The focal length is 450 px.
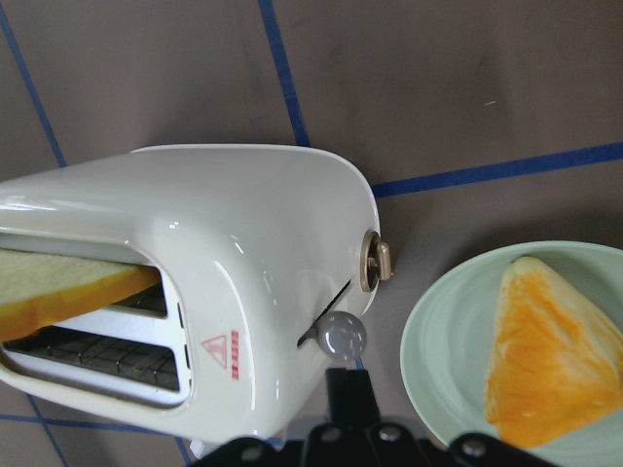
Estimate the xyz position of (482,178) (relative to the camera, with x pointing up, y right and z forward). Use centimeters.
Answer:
(3.5, 10.8, 29.0)

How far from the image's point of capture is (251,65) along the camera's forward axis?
1.046 ft

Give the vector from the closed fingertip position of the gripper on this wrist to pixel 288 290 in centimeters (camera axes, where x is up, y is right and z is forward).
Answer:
(3.4, -2.2, 3.0)

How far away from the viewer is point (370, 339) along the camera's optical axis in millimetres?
367

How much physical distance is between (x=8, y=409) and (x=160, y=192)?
631 millimetres

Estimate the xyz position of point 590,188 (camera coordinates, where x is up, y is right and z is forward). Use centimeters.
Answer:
(2.7, 16.5, 26.9)

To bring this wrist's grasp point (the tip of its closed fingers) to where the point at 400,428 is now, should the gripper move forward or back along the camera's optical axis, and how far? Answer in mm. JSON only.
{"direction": "back", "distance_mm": 45}

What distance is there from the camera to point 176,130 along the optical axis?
1.187 ft

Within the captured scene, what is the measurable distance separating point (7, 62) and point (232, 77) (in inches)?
9.09

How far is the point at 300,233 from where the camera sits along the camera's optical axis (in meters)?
0.208

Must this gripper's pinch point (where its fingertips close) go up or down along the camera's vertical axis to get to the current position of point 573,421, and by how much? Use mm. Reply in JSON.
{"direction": "down", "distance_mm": 61}

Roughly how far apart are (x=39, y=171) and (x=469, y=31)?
40.2 cm

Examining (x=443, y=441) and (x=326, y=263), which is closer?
(x=326, y=263)

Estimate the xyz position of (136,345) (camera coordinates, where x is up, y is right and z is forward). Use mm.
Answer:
(-66, -103, 264)

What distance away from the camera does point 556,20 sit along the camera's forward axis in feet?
0.803

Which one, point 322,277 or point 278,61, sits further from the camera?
point 278,61

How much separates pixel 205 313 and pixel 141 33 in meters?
0.252

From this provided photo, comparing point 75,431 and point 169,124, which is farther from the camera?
point 75,431

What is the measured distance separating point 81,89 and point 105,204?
0.768 ft

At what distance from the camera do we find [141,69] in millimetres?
353

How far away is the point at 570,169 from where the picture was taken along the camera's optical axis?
269 mm

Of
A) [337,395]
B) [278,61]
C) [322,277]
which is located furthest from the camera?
[278,61]

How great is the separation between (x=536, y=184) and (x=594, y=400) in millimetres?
132

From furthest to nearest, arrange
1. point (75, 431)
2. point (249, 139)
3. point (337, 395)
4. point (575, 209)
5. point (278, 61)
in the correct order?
point (75, 431) > point (249, 139) > point (278, 61) > point (575, 209) > point (337, 395)

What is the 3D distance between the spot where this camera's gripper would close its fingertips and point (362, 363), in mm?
228

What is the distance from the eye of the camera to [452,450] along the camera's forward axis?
0.106m

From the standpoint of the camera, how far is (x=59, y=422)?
1.978ft
